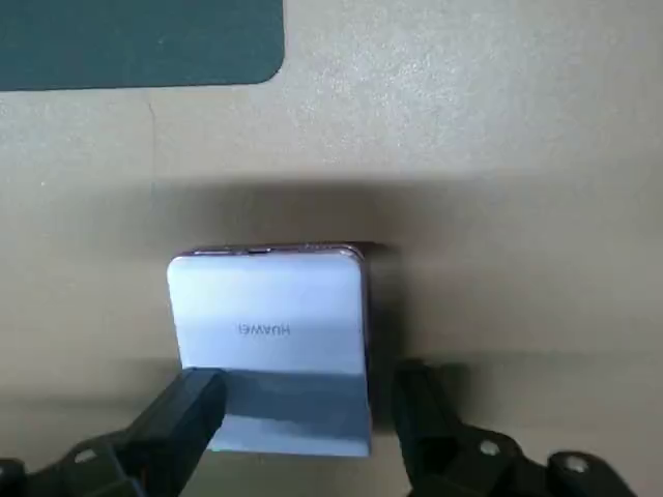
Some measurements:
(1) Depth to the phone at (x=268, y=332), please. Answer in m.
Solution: 0.143 m.
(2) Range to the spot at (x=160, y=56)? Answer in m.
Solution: 0.142 m.
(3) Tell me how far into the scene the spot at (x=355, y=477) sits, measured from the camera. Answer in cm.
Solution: 18.0 cm.
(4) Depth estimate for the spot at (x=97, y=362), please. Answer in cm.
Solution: 17.5 cm.
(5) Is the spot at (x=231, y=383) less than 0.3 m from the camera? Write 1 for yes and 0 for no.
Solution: 1
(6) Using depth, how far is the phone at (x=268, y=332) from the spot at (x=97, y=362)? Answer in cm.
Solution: 8.9 cm.
